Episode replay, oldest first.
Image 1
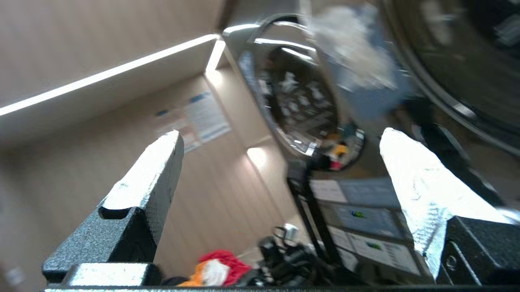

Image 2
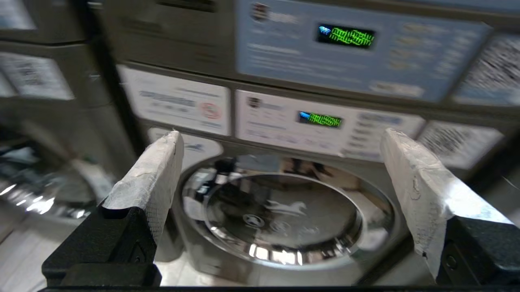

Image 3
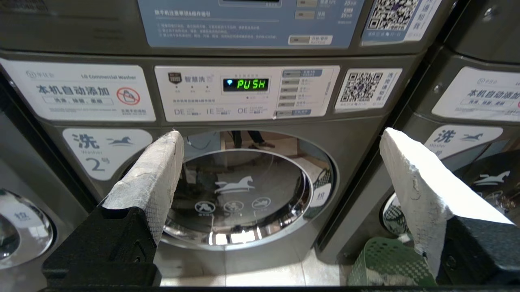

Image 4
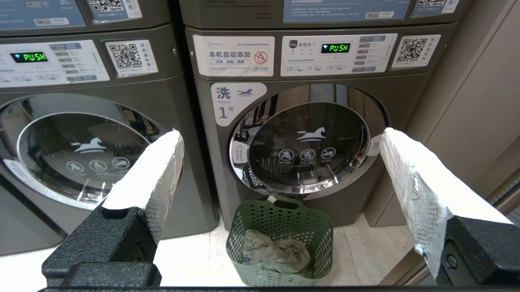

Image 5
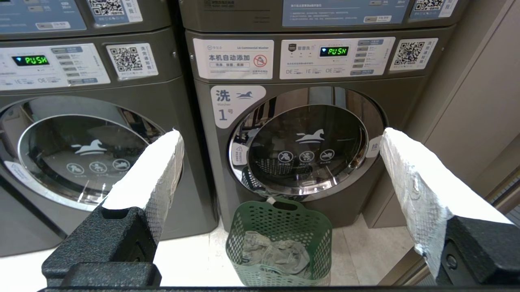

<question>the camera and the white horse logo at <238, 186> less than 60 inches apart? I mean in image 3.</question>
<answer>Yep.</answer>
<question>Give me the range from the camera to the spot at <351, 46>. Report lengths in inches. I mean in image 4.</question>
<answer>25.3</answer>
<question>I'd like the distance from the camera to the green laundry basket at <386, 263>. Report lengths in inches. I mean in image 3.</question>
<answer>41.6</answer>
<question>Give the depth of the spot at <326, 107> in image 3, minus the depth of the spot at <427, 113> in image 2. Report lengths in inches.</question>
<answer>3.4</answer>
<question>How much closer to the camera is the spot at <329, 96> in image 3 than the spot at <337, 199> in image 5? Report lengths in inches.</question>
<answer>25.8</answer>
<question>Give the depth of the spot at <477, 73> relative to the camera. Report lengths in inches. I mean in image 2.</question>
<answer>13.4</answer>
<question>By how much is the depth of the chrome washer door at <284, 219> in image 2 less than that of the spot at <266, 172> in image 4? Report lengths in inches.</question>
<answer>10.2</answer>
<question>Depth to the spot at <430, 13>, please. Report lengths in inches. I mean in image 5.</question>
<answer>24.0</answer>
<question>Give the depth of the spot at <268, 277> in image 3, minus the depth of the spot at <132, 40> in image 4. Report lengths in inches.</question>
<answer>19.7</answer>
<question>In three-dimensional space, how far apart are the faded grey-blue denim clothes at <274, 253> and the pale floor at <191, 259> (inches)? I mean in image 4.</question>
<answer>15.4</answer>
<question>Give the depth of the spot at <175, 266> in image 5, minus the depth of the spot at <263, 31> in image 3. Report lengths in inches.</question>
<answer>33.5</answer>
